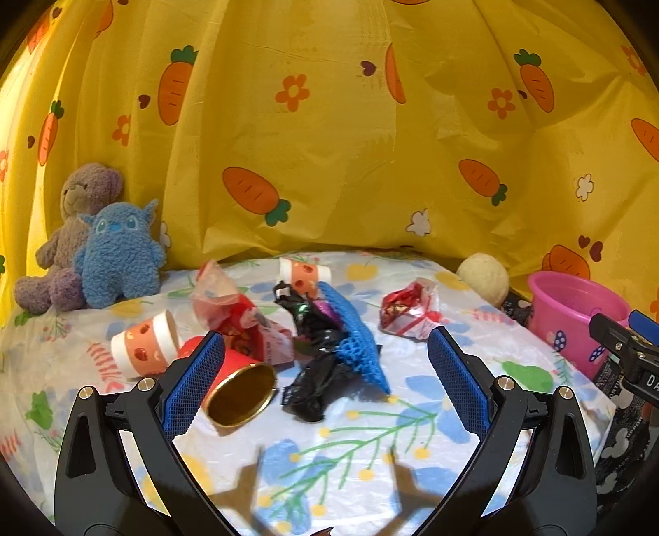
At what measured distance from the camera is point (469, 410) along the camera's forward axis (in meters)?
0.065

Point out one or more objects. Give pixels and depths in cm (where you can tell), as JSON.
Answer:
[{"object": "black plastic bag", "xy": [315, 371], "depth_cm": 19.1}, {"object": "yellow carrot-print curtain", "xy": [330, 124], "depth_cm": 41.7}, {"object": "crumpled red wrapper", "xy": [408, 311], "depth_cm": 30.3}, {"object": "blue foam net", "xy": [356, 336]}, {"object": "cream plush ball", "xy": [484, 276], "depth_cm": 47.0}, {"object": "red-and-white snack wrapper", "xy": [243, 313], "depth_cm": 20.9}]

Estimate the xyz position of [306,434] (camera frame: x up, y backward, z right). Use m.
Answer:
(-0.149, -0.180, -0.017)

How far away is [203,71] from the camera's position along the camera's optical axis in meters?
0.301

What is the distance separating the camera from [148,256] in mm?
385

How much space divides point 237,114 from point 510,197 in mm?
718

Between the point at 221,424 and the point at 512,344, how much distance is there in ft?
1.241

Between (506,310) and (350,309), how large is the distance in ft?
1.701

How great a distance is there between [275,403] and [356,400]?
0.080m

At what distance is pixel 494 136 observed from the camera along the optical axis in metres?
0.477

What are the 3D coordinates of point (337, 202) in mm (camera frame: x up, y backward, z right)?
(118, -485, 22)

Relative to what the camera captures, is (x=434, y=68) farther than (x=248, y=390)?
Yes

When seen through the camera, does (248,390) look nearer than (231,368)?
No

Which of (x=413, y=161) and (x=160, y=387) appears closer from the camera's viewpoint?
(x=160, y=387)

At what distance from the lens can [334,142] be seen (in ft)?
1.410

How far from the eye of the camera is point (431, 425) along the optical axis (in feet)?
0.605

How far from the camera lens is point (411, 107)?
0.432 meters

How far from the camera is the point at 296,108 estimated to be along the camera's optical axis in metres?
0.433
